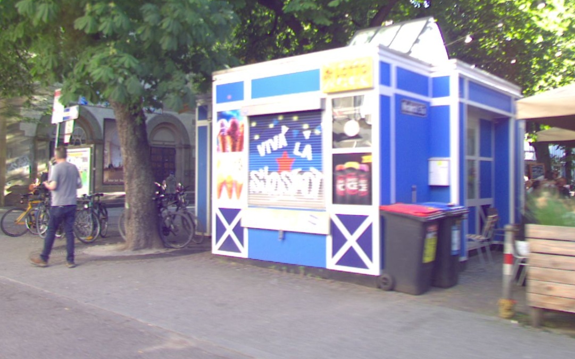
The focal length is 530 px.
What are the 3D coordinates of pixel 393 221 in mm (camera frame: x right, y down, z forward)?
(1328, 500, 6588)

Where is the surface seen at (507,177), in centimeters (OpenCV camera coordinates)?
(419, -5, 998)

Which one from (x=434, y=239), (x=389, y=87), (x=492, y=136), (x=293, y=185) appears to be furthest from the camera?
(x=492, y=136)

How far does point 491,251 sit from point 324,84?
12.4 feet

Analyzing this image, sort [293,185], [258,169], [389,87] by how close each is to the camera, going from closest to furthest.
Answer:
[389,87] < [293,185] < [258,169]

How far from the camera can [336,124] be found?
7.25m

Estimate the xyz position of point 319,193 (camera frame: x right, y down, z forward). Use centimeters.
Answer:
(45, 18, 741)

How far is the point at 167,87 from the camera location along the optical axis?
8.59 meters

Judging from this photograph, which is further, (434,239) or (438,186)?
(438,186)

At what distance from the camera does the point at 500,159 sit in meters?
10.0

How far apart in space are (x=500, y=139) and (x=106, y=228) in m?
8.69

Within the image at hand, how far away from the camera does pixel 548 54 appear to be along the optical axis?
1688 centimetres

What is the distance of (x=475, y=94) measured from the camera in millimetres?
8327

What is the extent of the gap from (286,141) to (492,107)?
3.71m

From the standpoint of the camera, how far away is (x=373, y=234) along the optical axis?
687 cm

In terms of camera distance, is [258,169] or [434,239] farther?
[258,169]

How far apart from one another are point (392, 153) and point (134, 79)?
12.9 ft

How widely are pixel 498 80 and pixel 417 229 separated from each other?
4117 mm

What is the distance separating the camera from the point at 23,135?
2406 cm

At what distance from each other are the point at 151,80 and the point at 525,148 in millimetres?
7180

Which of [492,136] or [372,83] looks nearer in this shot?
[372,83]

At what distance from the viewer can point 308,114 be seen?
24.7 ft

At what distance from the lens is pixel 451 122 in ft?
25.7
